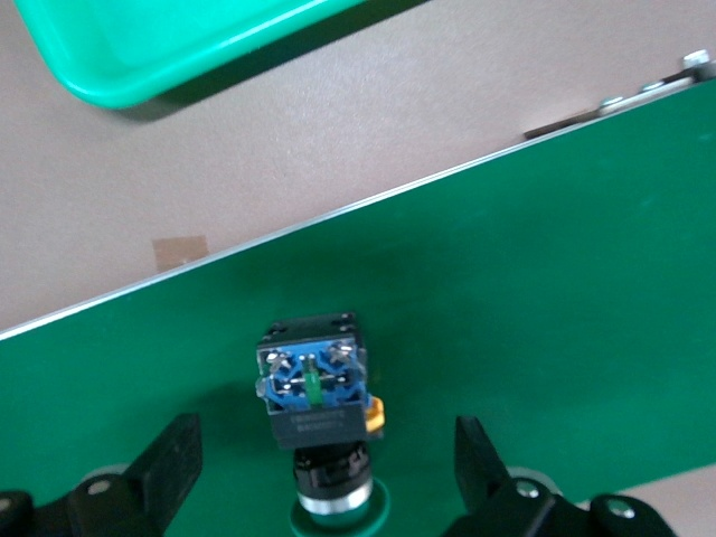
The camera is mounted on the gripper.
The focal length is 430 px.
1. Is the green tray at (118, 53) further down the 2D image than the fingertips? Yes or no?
No.
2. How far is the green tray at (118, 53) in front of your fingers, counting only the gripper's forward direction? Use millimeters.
66 millimeters.
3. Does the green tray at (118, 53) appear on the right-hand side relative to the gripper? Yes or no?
No.
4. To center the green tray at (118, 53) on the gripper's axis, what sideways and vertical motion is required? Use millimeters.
Left 107 millimeters, up 160 millimeters.
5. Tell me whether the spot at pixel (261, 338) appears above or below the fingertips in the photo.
Above.
